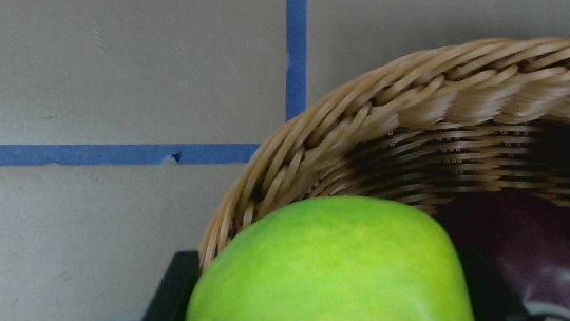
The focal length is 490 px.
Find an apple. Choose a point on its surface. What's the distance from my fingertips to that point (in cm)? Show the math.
Where the fingertips would meet: pixel (323, 267), depth: about 16.0 cm
Apple: pixel (330, 269), depth: about 12.7 cm
Ahead = object depth - fingertip depth = 12.7 - 16.0 = -3.3 cm
Right of the fingertips: about 0.0 cm
Down from the fingertips: about -1.1 cm
Distance = sqrt(ahead^2 + right^2 + down^2) = sqrt((-3.3)^2 + 0.0^2 + (-1.1)^2) = 3.5 cm
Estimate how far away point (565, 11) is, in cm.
24.7
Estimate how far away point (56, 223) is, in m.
0.235
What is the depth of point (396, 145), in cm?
22.5
